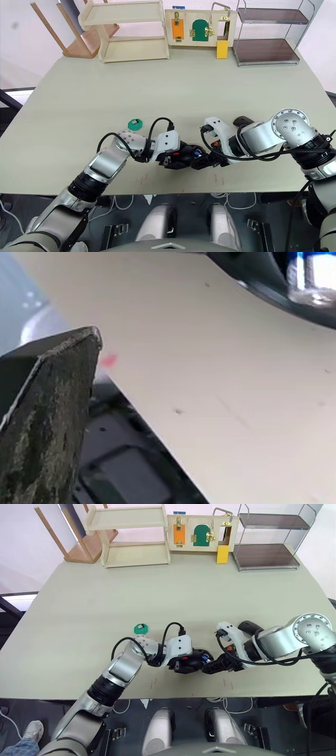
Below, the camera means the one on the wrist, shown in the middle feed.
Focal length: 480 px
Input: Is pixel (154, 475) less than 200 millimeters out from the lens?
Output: no
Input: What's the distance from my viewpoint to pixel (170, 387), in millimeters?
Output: 171
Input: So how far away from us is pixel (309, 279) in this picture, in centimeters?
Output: 10.7
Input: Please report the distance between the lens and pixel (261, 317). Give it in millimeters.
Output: 142
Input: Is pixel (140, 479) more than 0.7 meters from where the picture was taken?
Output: no
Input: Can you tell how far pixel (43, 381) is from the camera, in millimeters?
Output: 75
